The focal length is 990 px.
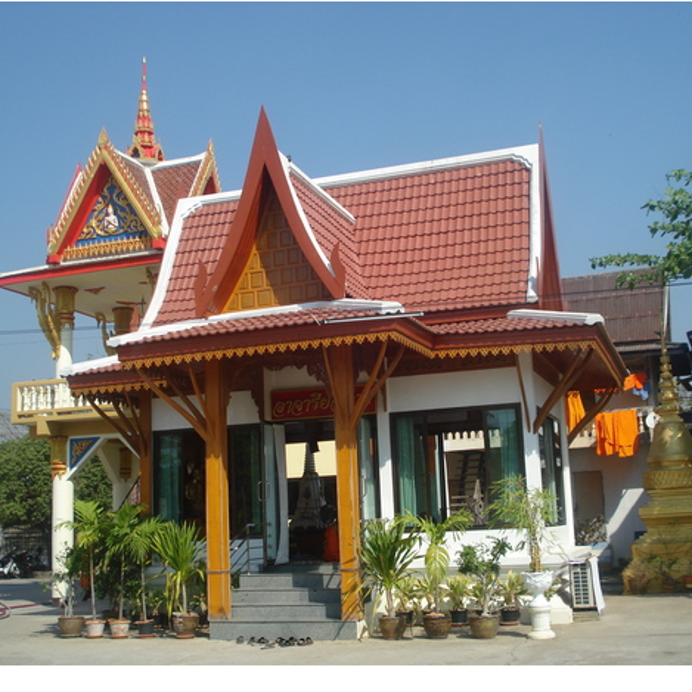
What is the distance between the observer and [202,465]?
13279 mm

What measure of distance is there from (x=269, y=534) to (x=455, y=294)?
3.84 meters

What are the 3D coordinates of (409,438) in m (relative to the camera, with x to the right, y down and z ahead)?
(0.77, 1.13, 12.01)

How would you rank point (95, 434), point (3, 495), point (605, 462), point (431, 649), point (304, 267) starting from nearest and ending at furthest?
point (431, 649)
point (304, 267)
point (95, 434)
point (605, 462)
point (3, 495)

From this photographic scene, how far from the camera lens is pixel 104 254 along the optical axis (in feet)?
58.4

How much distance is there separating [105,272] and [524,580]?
33.5 feet

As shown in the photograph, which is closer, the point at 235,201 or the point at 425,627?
the point at 425,627

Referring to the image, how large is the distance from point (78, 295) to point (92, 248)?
2.11 metres

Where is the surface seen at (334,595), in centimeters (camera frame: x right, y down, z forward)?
(-13, 276, 1100)

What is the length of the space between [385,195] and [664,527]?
22.5 feet

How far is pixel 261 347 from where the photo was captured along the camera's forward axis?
10.7 metres

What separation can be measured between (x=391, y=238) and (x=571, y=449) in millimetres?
9769

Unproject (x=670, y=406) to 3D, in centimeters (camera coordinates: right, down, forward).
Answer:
(538, 100, 1640)

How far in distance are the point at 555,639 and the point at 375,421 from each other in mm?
3390

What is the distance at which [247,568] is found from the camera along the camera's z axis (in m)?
12.1

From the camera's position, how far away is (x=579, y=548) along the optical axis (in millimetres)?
12499

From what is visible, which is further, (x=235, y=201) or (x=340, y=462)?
(x=235, y=201)

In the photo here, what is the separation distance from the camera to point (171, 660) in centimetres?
979

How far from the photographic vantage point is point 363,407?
1091 centimetres

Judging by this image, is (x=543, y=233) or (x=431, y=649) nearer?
(x=431, y=649)

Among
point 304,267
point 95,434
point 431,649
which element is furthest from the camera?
point 95,434

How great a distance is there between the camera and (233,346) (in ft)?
35.3

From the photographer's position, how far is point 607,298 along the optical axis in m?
24.4
